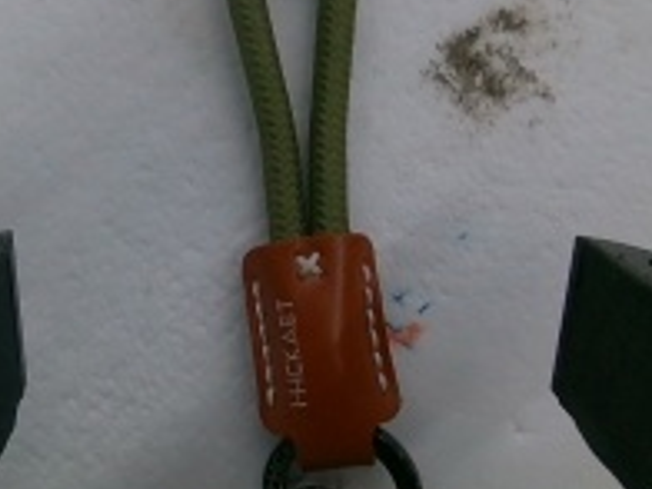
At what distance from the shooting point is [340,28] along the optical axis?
0.13 metres

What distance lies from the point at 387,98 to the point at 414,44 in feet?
0.04

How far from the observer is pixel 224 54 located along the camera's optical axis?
0.14 meters

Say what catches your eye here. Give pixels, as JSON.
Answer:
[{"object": "olive cord keychain", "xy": [317, 291]}]

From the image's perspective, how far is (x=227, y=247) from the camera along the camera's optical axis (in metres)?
0.14

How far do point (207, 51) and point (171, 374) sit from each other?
6.2 cm

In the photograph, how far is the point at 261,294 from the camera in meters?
0.13

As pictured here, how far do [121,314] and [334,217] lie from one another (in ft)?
0.14

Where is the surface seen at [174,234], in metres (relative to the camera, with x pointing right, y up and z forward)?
(-0.029, 0.002, 0.134)

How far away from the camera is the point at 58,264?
131 millimetres

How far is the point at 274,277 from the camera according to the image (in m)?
0.12

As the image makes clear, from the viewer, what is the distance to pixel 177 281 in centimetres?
13.4

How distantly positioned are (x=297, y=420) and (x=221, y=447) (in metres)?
0.02

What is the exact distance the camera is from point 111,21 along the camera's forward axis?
0.441 feet

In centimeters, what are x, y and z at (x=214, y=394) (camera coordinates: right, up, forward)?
(-2.1, -2.8, 13.3)
